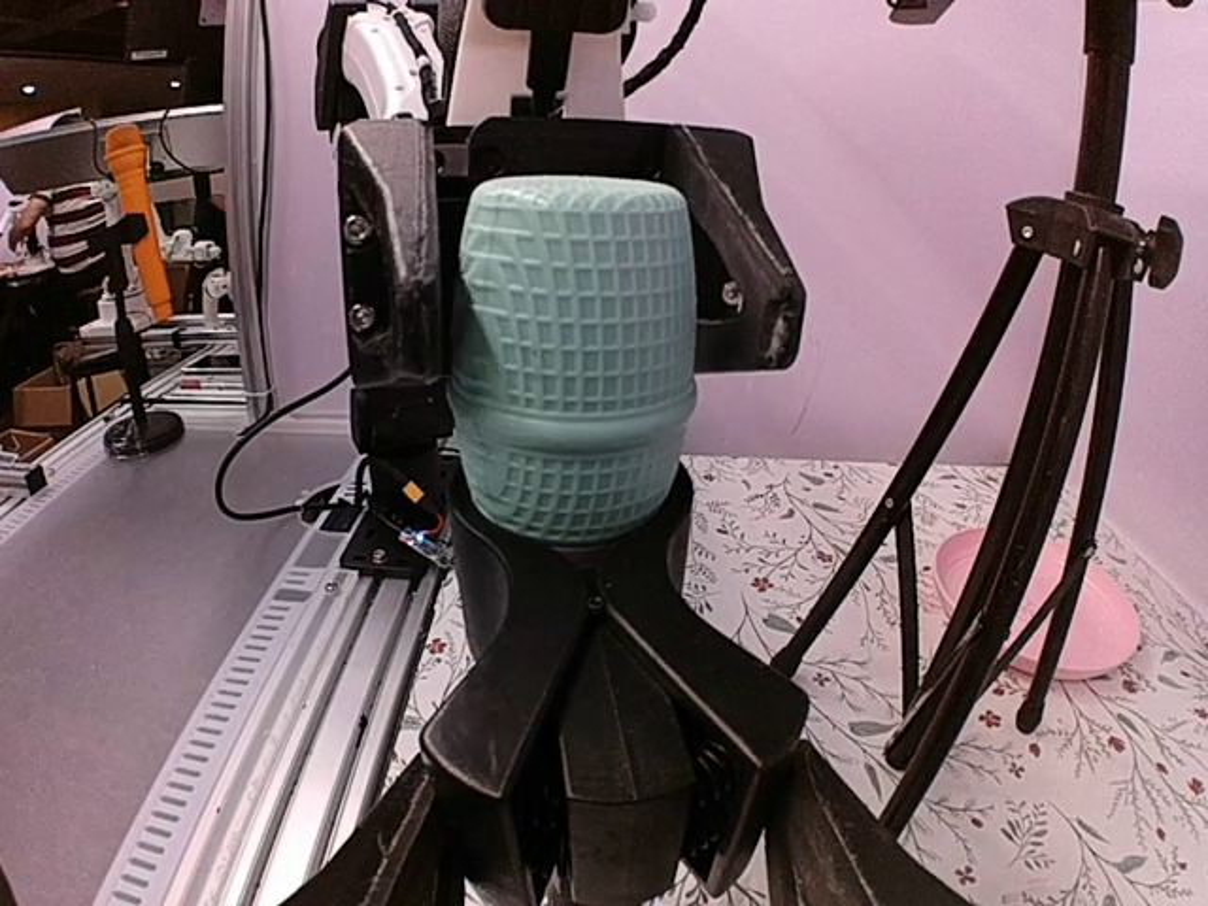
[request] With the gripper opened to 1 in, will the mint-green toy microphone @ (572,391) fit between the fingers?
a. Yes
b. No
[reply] b
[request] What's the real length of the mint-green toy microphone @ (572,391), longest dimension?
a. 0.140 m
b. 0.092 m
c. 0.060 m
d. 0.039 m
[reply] c
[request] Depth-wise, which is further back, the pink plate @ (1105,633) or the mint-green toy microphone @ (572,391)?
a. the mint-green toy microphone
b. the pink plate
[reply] b
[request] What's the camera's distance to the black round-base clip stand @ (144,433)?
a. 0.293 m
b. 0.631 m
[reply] b
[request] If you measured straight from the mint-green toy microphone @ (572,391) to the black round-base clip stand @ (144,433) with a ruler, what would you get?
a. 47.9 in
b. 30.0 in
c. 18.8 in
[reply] b
